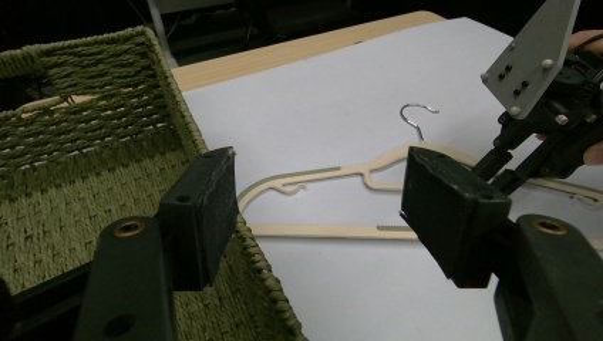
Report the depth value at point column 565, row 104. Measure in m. It's roughly 0.219 m from the lens.
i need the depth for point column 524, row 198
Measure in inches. Roughly 12.4 in.
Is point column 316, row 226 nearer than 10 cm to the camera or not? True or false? false
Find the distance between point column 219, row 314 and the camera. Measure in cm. It's about 22.2 cm away.
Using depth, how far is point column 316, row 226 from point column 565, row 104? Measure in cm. Roughly 20.9 cm in a straight line.
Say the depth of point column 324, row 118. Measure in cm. Close to 38.6 cm.
